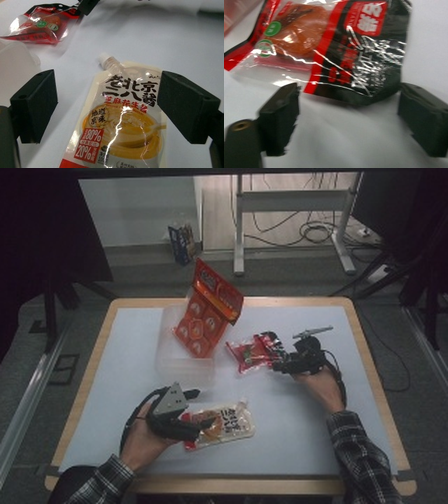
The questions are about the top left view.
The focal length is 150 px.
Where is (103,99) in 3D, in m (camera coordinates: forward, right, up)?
(0.169, -0.010, -0.017)

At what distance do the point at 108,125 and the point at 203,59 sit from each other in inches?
7.19

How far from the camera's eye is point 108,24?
0.292 m

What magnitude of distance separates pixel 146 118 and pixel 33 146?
0.385 ft

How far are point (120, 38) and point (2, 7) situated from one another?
0.970 feet

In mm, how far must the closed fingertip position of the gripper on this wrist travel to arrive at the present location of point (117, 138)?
54

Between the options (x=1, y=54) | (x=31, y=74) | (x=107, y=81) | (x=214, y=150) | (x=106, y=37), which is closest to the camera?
(x=214, y=150)

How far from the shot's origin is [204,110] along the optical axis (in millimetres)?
78

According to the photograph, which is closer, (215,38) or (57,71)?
(57,71)

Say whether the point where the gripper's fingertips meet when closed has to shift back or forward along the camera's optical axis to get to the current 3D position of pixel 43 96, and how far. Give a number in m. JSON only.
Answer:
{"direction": "back", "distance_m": 0.026}

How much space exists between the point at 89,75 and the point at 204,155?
6.02 inches

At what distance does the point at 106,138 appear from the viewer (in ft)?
0.453

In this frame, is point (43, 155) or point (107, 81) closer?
point (43, 155)

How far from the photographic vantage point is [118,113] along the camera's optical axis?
0.504ft

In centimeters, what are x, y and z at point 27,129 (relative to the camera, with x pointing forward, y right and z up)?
(7.3, -4.3, -2.3)

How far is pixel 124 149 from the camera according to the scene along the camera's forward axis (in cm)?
13.2

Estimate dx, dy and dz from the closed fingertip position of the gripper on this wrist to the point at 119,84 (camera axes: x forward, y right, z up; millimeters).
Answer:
(73, 9, 2)

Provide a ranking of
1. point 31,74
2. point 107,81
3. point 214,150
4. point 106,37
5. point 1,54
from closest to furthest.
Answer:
point 214,150 → point 1,54 → point 31,74 → point 107,81 → point 106,37

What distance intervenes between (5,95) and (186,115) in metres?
0.137

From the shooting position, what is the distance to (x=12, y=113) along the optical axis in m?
0.070

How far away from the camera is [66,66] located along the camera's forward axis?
0.219 m

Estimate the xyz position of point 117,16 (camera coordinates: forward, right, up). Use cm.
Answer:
(31.3, 1.0, 13.8)

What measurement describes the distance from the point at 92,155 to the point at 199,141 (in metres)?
0.084

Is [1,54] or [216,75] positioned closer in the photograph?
[1,54]

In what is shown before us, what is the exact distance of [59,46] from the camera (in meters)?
0.247

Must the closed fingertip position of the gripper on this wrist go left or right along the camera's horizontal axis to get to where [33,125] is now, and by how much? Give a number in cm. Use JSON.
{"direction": "left", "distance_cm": 3.9}

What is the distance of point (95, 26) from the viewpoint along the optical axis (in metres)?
0.287
